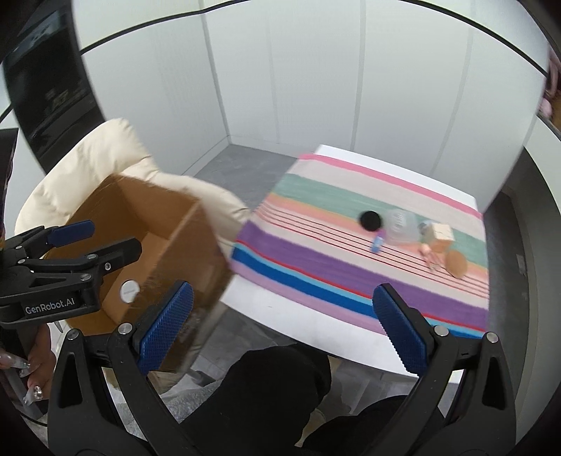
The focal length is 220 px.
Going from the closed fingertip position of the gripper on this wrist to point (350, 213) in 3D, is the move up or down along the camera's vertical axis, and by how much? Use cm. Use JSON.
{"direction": "up", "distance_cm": 5.5}

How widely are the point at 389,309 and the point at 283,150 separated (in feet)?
4.54

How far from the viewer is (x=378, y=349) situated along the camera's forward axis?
0.968 ft

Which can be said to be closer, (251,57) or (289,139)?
(251,57)

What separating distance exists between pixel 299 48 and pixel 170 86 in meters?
0.70

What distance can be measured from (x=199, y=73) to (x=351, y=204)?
1.19m

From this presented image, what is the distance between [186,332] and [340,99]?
3.626 feet

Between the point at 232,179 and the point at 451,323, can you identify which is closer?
the point at 451,323

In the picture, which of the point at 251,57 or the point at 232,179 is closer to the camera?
the point at 251,57

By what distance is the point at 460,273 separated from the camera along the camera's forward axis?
34.6cm

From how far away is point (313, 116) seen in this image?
1076 mm

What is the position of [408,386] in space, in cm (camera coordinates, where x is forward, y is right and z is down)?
(55.1, 50.1, 65.0)

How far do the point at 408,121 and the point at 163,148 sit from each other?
1292 mm

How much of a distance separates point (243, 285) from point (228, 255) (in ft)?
0.26

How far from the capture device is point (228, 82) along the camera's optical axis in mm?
1128

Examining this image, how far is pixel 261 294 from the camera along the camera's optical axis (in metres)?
0.38

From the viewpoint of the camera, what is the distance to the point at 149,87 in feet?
2.56

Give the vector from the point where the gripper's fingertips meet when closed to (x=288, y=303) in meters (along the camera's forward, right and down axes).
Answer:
(0.235, 0.011, 0.109)

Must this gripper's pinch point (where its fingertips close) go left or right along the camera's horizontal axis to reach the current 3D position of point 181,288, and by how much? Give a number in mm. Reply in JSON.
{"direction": "left", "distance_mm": 52}

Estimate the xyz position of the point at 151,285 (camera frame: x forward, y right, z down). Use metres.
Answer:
(0.223, -0.160, 0.078)

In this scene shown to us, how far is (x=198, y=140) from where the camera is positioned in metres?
1.26

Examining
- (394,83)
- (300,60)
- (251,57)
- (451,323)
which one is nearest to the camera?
(451,323)

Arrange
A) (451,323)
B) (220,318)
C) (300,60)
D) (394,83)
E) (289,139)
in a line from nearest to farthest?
(451,323), (220,318), (394,83), (300,60), (289,139)

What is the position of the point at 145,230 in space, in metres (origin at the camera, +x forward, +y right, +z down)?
(0.523, -0.382, 0.024)

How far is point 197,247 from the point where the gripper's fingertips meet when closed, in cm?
21.9

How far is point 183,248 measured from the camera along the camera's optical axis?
0.28m

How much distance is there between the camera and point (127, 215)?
451mm
